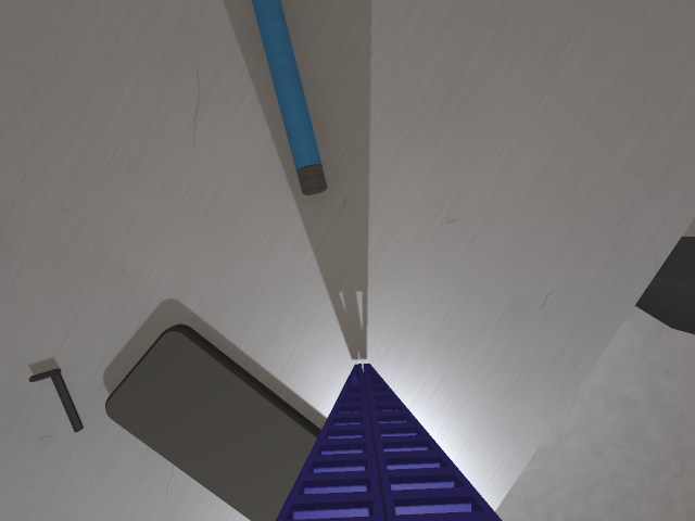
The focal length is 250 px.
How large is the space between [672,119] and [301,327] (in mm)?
257

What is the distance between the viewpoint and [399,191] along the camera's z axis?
0.15m

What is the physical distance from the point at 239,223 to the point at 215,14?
0.12 meters

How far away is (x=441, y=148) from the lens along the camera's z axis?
151mm

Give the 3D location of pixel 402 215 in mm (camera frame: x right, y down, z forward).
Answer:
(33, -27, 154)

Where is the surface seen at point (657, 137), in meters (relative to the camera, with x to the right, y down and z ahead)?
(0.187, -0.074, 0.153)

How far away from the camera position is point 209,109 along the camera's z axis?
146 millimetres

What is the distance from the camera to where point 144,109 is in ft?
0.47

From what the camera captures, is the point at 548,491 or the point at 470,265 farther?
the point at 548,491

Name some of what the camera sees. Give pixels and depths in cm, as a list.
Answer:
- marker (290,96): 13.2 cm
- phone (214,422): 15.4 cm
- hex key (62,396): 15.5 cm

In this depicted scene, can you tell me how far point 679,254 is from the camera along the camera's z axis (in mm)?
695

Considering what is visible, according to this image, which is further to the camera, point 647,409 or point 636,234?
point 647,409

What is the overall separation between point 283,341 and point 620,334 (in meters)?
1.43

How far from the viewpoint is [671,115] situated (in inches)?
6.00

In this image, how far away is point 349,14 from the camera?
14.3cm

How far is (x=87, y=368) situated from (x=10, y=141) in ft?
0.45

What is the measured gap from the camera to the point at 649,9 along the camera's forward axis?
0.15 meters
